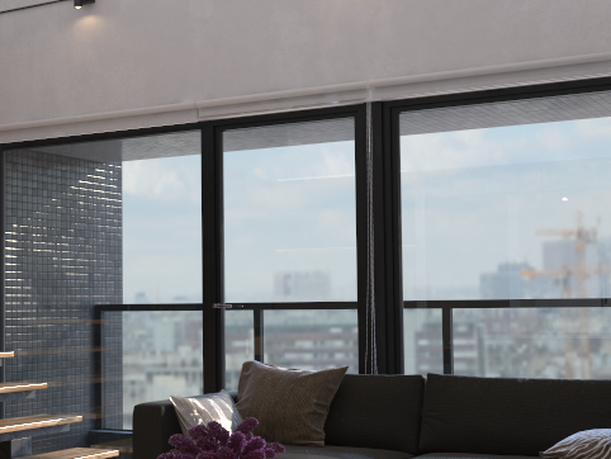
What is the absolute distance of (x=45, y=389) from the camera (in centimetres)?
676

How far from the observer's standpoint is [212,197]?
627 centimetres

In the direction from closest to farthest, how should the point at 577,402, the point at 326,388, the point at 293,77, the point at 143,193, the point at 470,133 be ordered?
1. the point at 577,402
2. the point at 326,388
3. the point at 470,133
4. the point at 293,77
5. the point at 143,193

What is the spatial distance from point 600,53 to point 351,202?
1.45 meters

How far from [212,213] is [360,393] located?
155cm

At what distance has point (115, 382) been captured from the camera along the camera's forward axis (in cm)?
652

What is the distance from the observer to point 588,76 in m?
5.32

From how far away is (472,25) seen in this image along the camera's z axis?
5.59 meters

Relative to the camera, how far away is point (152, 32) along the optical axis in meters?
6.45

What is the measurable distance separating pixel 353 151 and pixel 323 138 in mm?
187

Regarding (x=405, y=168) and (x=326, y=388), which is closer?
(x=326, y=388)

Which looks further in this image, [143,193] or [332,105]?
[143,193]

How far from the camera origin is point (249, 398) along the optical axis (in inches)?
207

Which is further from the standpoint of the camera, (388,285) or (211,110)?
(211,110)

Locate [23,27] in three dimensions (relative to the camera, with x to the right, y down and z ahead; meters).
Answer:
(-1.75, -1.26, 6.90)

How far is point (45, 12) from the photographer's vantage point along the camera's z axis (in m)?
6.83

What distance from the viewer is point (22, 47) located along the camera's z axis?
6.89 m

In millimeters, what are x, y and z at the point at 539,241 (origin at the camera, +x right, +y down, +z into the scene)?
(1115, 58, 5465)

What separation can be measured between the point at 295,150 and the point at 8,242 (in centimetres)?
207

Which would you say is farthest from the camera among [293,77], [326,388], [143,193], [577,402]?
[143,193]

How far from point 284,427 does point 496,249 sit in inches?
54.2

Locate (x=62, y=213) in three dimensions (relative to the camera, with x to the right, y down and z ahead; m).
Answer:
(-1.48, -0.10, 6.77)

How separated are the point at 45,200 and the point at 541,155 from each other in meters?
3.05
